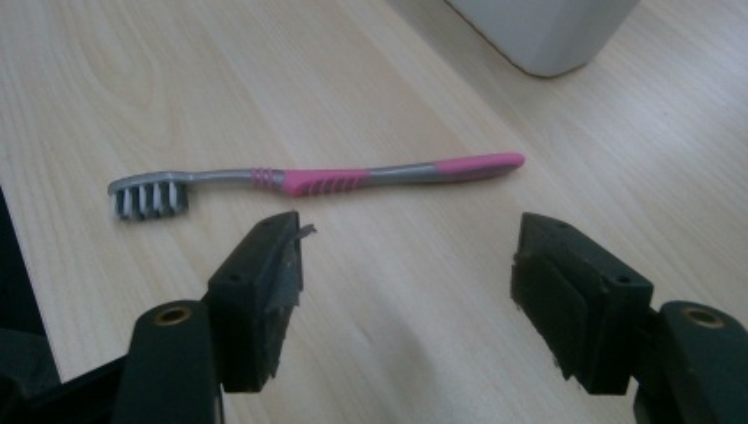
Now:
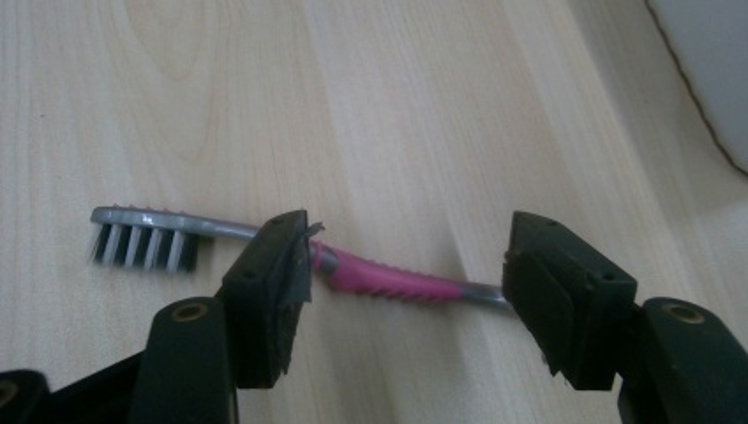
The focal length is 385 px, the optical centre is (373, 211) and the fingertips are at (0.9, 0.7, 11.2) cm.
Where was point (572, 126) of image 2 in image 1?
[418, 75]
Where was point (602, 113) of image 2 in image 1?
[435, 63]
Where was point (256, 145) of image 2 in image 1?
[209, 131]
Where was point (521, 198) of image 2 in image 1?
[397, 121]
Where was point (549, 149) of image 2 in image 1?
[407, 90]
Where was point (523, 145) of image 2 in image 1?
[389, 92]
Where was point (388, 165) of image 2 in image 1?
[303, 122]
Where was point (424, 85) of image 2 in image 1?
[313, 74]
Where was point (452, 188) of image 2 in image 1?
[349, 126]
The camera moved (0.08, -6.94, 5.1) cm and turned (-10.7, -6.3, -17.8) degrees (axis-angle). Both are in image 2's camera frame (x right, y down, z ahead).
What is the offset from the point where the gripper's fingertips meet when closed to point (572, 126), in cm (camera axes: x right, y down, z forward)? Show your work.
Same point in image 1: (418, 75)
Lens distortion: small
With the camera's turn undone = (418, 75) rotated by (10.7, 6.3, 17.8) degrees = (523, 14)
Shift in y = 14 - 126 = -112 px
Pixels from centre = 14 - 211 = -197 px
Depth = (focal length * move down - pixels from centre * move ahead) / shift = (385 * (-6.94) - (-197) * 5.1) / (-112) = (-2671.9 - (-1004.7)) / (-112) = -1667.2 / (-112) = 14.9 cm
Right of the camera = (x - centre x) * depth / focal length = (572 - 373) * 14.9 / 385 = 7.7 cm
Down from the camera = (y - centre y) * depth / focal length = (126 - 211) * 14.9 / 385 = -3.3 cm
Offset = (right, down, depth) - fingertips = (7.7, -3.3, 14.9) - (0.9, 0.7, 11.2) = (6.8, -4.0, 3.7) cm
Would closing now pinch that exact spot? no
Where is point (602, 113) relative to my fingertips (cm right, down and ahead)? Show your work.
Same point in image 1: (435, 63)
Lens distortion: small
With the camera's turn undone = (435, 63) rotated by (10.7, 6.3, 17.8) degrees = (547, 5)
Shift in y = 5 - 113 = -108 px
Pixels from centre = 5 - 211 = -206 px
Depth = (focal length * move down - pixels from centre * move ahead) / shift = (385 * (-6.94) - (-206) * 5.1) / (-108) = (-2671.9 - (-1050.6)) / (-108) = -1621.3 / (-108) = 15.0 cm
Right of the camera = (x - centre x) * depth / focal length = (602 - 373) * 15.0 / 385 = 8.9 cm
Down from the camera = (y - centre y) * depth / focal length = (113 - 211) * 15.0 / 385 = -3.8 cm
Offset = (right, down, depth) - fingertips = (8.9, -3.8, 15.0) - (0.9, 0.7, 11.2) = (8.0, -4.5, 3.8) cm
Would closing now pinch that exact spot? no
